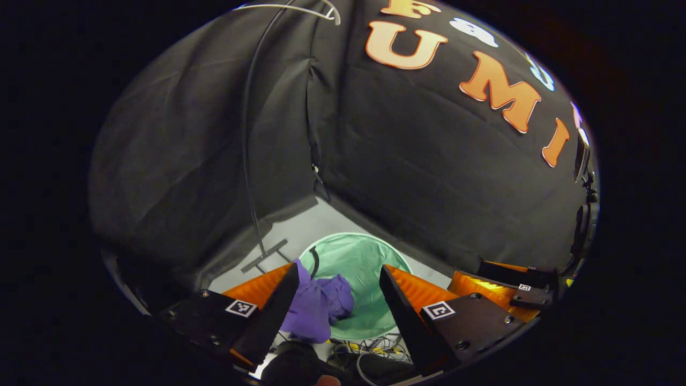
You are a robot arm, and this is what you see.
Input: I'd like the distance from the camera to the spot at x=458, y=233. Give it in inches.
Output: 21.6 in, roughly.
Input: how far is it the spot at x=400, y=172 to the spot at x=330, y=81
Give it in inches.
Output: Estimated: 18.8 in.
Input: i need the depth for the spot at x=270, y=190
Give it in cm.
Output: 63.8 cm from the camera.
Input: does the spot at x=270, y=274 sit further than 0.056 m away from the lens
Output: Yep.
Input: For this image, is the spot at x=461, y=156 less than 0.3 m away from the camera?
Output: Nope.
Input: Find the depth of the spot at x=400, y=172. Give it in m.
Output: 0.581 m from the camera.
